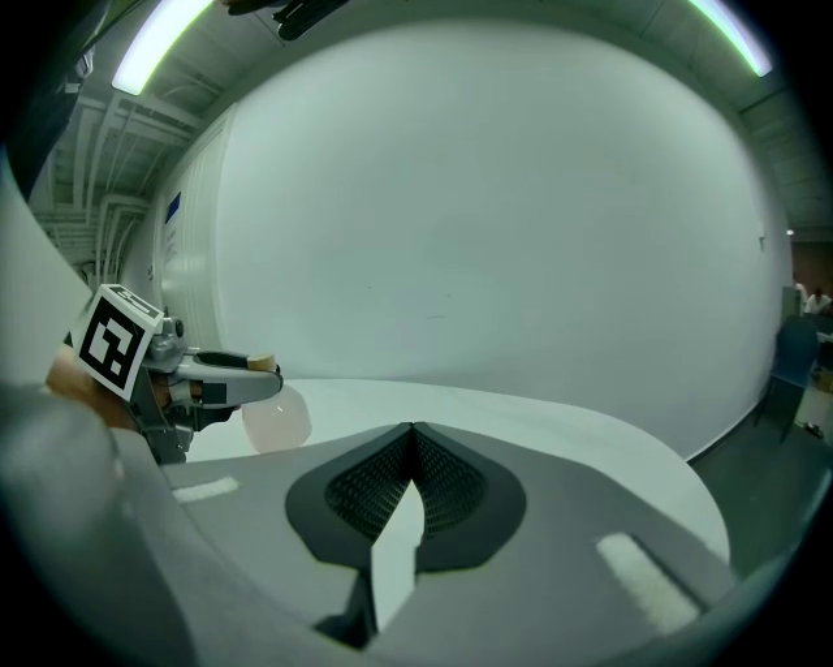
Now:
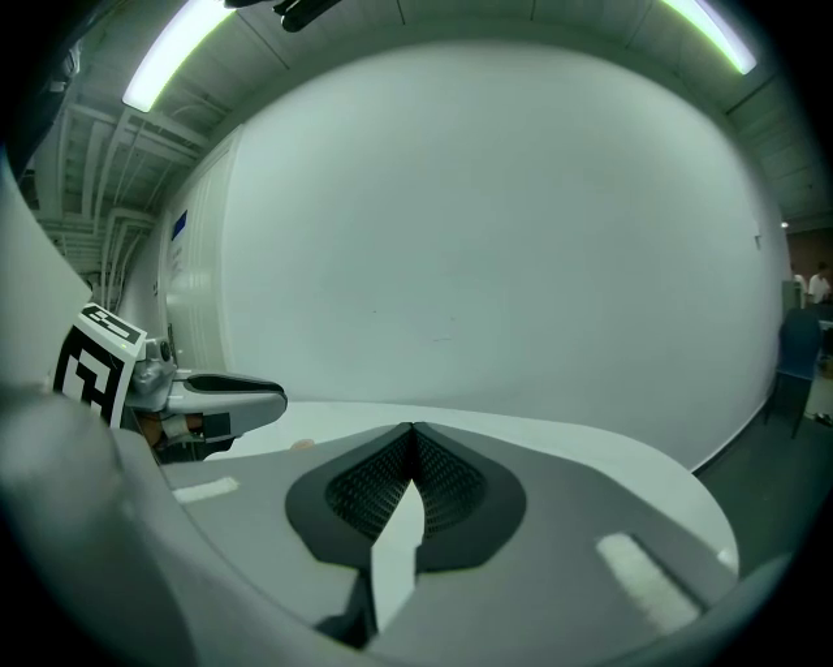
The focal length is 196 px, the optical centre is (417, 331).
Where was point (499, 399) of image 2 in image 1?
[492, 378]
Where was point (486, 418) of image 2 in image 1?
[479, 396]
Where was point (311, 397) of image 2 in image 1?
[305, 375]
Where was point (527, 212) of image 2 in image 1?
[529, 191]
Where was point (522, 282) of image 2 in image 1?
[520, 260]
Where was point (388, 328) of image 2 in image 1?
[383, 304]
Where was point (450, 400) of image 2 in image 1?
[444, 378]
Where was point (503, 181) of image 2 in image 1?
[505, 158]
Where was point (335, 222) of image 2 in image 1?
[330, 195]
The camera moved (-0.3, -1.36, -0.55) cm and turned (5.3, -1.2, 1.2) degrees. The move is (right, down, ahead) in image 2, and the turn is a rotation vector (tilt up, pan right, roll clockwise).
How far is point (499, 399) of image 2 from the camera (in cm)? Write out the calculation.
In image 1: (492, 378)
Lens distortion: small
With the camera's turn undone = (492, 378) rotated by (-5.3, 1.2, -1.2) degrees = (500, 396)
Disparity in y = 396 - 399 = -3 px, too small to triangulate
Depth: about 44.9 cm
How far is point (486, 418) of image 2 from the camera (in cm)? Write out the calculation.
In image 1: (479, 396)
Lens distortion: small
With the camera's turn undone = (479, 396) rotated by (-5.3, 1.2, -1.2) degrees = (487, 416)
Disparity in y = 416 - 418 = -2 px, too small to triangulate
Depth: about 37.7 cm
